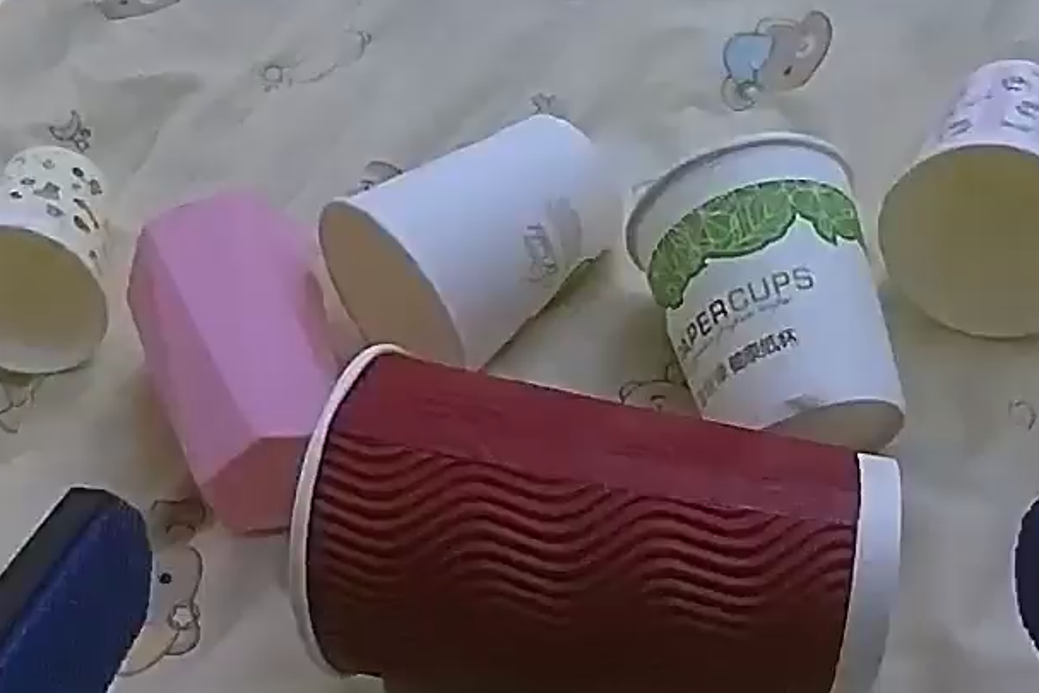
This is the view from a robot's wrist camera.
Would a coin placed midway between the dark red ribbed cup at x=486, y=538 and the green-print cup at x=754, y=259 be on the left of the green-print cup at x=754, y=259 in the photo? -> Yes.
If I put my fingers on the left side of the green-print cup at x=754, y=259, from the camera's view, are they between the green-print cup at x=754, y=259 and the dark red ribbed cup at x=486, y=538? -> Yes.
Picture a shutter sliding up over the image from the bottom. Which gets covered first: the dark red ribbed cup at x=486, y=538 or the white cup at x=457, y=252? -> The dark red ribbed cup.
